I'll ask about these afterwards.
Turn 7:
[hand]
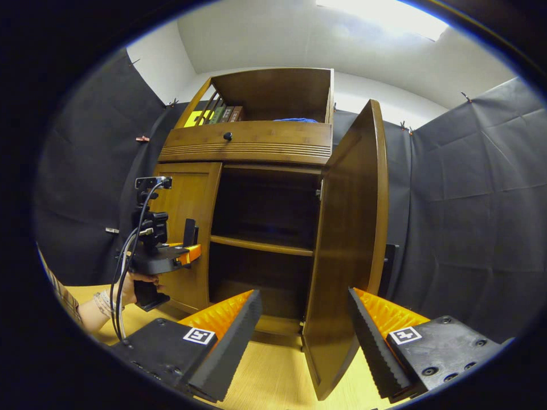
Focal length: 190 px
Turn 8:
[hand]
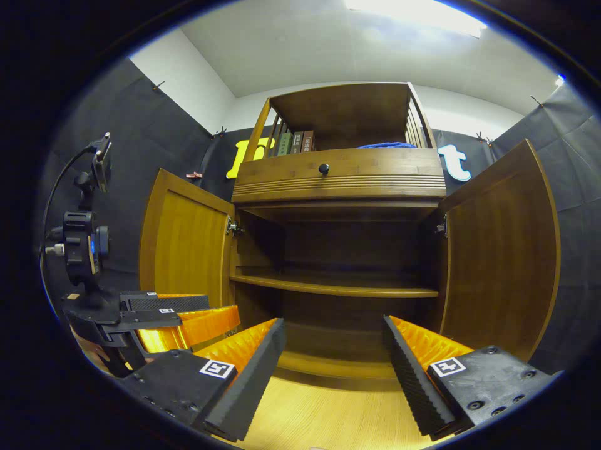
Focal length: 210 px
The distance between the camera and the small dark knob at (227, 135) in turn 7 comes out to 47.9 centimetres.
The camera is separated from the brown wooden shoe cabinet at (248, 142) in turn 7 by 48.3 centimetres.
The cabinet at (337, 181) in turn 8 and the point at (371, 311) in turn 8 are 57.2 centimetres apart.
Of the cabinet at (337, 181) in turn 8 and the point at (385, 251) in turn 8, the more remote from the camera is the point at (385, 251) in turn 8.
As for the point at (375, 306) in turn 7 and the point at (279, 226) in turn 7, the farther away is the point at (279, 226) in turn 7.
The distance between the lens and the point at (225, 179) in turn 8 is 114.7 centimetres.
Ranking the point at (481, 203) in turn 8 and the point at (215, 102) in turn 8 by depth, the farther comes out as the point at (215, 102) in turn 8.
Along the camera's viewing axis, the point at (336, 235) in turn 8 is 79.2 centimetres out.
